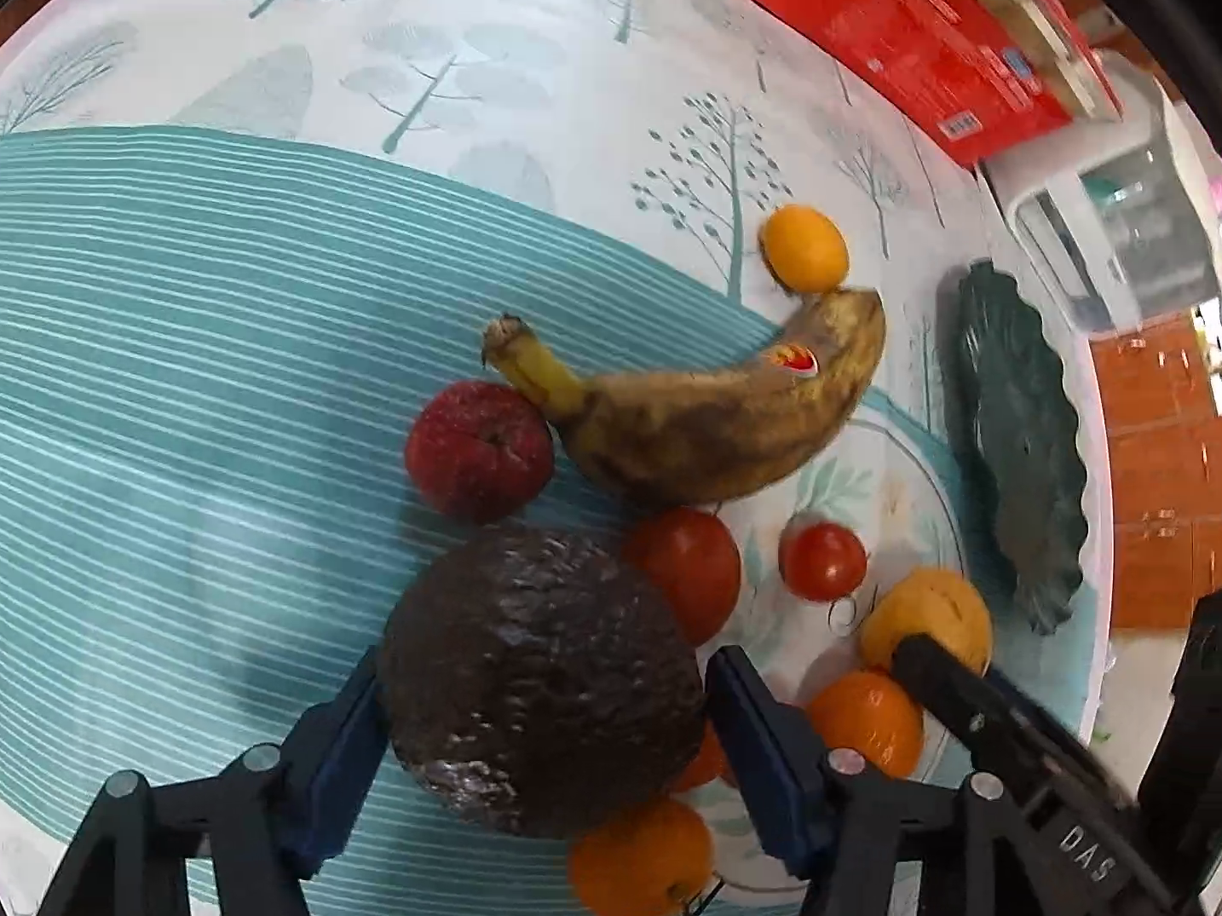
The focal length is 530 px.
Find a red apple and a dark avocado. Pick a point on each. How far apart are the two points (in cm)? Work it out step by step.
Red apple: pixel (479, 449), depth ≈ 10.6 cm
Dark avocado: pixel (544, 684), depth ≈ 7.9 cm
Gap across the image ≈ 4.2 cm
Depth gap = 10.6 - 7.9 = 2.7 cm
Straight-line distance = √(gap across the image² + depth gap²) = √(4.2² + 2.7²) = 5.0 cm
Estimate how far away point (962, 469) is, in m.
0.21
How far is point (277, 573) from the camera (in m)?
0.11
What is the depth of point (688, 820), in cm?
11.8
